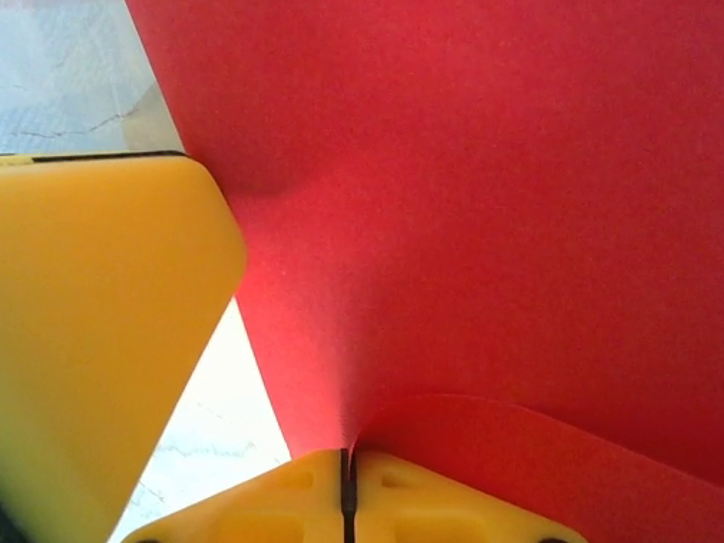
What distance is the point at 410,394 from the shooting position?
7.7 centimetres

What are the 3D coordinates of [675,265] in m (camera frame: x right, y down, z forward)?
(0.027, -0.001, 0.050)

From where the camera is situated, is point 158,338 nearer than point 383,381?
Yes

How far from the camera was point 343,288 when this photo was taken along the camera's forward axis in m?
0.076

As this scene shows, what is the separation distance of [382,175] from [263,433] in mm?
67

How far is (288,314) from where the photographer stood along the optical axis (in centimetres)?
8.6

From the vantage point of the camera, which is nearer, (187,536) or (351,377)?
(187,536)

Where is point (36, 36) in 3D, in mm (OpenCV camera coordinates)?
(-56, -41, 94)

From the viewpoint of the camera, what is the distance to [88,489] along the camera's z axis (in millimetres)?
45

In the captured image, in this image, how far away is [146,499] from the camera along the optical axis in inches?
6.84

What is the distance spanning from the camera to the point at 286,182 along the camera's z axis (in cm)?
7.4

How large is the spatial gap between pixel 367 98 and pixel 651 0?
28 mm

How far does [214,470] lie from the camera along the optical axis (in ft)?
0.434

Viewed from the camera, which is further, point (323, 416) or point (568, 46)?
point (323, 416)

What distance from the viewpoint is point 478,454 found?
0.073m

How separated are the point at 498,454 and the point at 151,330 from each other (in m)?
0.045

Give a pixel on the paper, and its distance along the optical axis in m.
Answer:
(505, 165), 0.055 m
